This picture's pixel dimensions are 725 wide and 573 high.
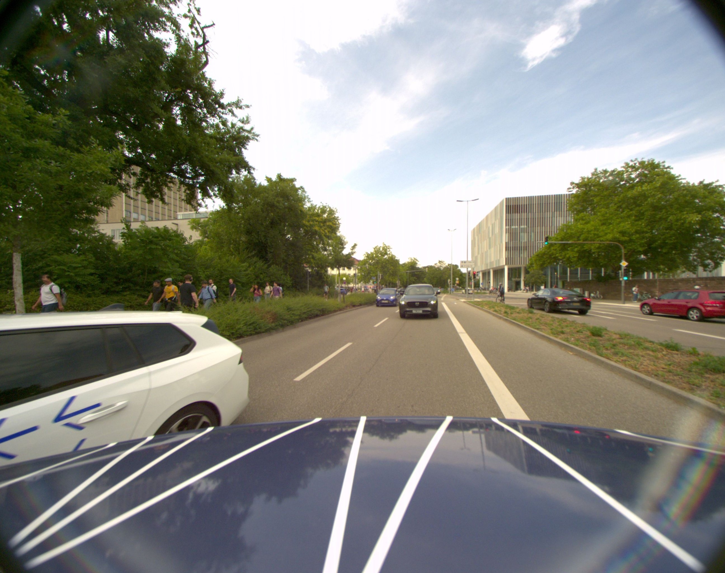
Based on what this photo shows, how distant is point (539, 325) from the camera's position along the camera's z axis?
9.51 meters

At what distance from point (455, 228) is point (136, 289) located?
182 feet

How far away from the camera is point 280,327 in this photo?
29.6 feet

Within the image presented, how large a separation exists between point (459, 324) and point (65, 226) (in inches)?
452

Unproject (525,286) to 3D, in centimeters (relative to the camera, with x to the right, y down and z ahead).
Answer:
(4231, -80, 6672)

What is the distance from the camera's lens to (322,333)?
948cm

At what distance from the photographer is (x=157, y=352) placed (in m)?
2.00

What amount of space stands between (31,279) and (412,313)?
13.6m

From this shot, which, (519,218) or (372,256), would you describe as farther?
(519,218)

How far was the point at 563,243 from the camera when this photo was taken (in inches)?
1198

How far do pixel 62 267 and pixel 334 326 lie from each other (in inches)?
369

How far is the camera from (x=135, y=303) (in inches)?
412

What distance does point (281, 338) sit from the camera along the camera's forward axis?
8483 millimetres

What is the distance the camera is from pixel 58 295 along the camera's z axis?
293 inches

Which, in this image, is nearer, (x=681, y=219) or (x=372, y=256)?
(x=681, y=219)

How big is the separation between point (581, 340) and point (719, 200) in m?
32.6

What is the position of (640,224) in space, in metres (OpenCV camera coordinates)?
(27.94, -6.54, 25.71)

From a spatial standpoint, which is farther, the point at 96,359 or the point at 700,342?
the point at 700,342

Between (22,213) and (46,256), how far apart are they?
25.9ft

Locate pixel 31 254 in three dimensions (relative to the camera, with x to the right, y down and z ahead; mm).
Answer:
(-10676, -1110, 8177)

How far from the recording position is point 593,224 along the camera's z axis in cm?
2598

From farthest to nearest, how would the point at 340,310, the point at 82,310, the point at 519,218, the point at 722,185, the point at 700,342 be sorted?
the point at 519,218 → the point at 722,185 → the point at 340,310 → the point at 82,310 → the point at 700,342

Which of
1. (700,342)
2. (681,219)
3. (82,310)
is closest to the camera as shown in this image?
(700,342)
